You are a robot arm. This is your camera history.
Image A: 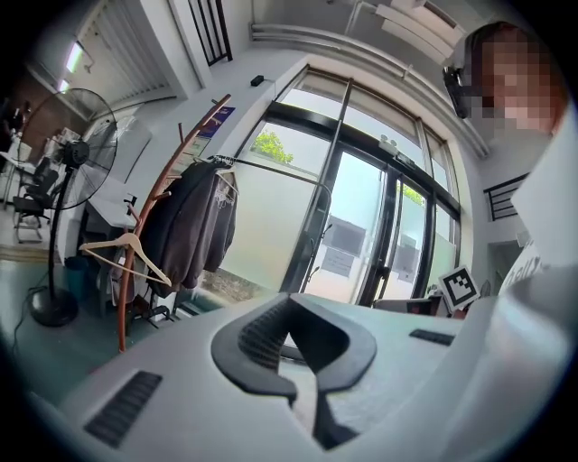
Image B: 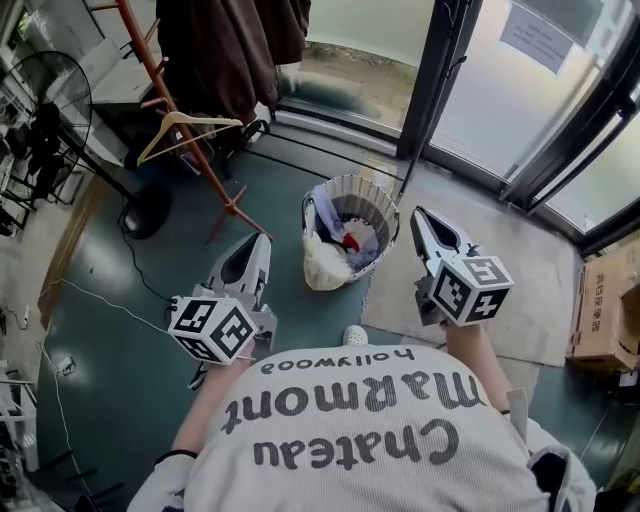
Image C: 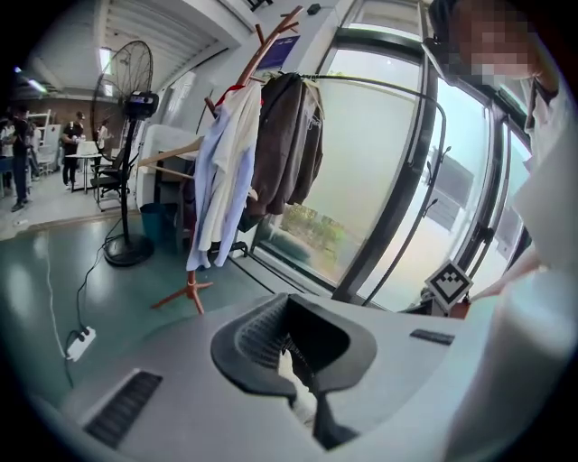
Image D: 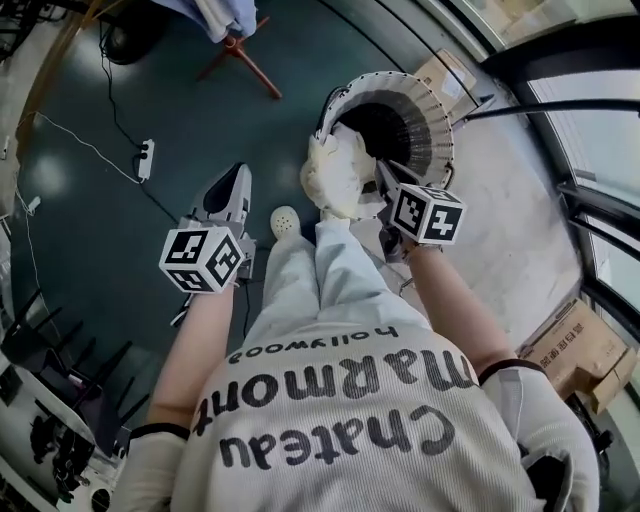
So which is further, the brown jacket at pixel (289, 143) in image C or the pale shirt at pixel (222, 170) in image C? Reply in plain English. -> For the brown jacket at pixel (289, 143) in image C versus the pale shirt at pixel (222, 170) in image C, the deeper object is the brown jacket.
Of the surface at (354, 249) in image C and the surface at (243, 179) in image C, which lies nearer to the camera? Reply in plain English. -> In the depth comparison of the surface at (354, 249) in image C and the surface at (243, 179) in image C, the closer one is the surface at (243, 179) in image C.
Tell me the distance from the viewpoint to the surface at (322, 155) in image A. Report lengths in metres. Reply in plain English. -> The estimated depth of the surface at (322, 155) in image A from the camera is 1.48 metres.
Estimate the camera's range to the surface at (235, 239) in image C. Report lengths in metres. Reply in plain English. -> The surface at (235, 239) in image C is at a depth of 1.09 metres.
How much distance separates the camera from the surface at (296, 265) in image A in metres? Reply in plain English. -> The distance between the lens and the surface at (296, 265) in image A is 1.19 metres.
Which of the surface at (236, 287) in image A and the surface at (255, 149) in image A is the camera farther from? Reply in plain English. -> Measured from the camera, the farther of the surface at (236, 287) in image A and the surface at (255, 149) in image A is the surface at (255, 149) in image A.
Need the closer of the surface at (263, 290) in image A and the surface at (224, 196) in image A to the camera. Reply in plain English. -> The nearer to the camera, of the surface at (263, 290) in image A and the surface at (224, 196) in image A, is the surface at (224, 196) in image A.
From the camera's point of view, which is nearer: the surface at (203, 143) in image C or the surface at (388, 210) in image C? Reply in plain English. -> The nearer to the camera, of the surface at (203, 143) in image C and the surface at (388, 210) in image C, is the surface at (203, 143) in image C.
